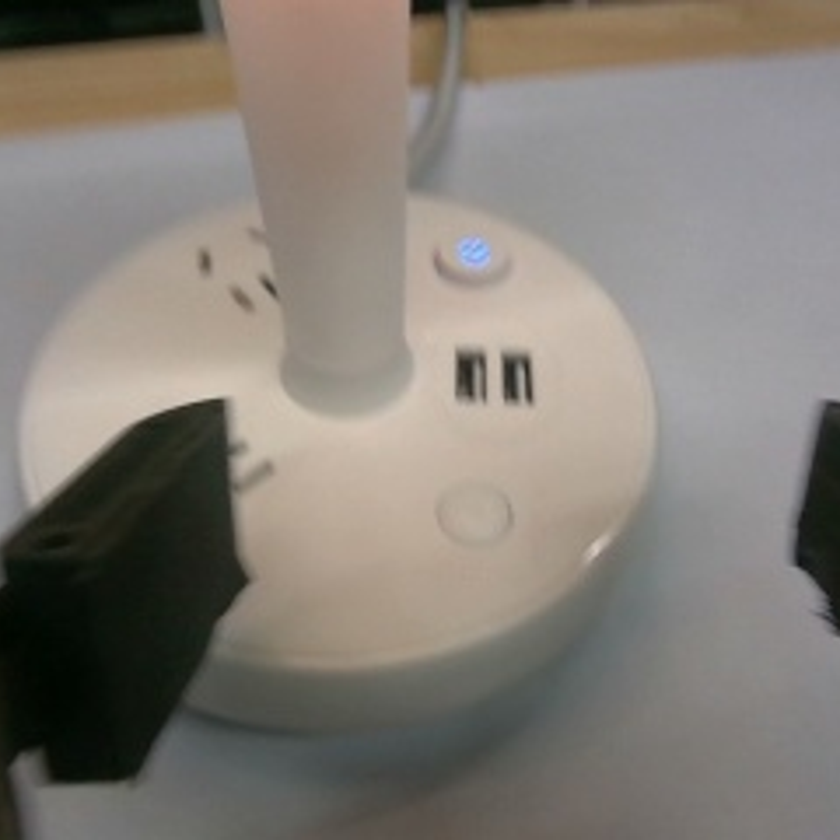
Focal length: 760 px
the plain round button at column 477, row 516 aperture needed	12 mm
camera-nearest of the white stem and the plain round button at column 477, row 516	the white stem
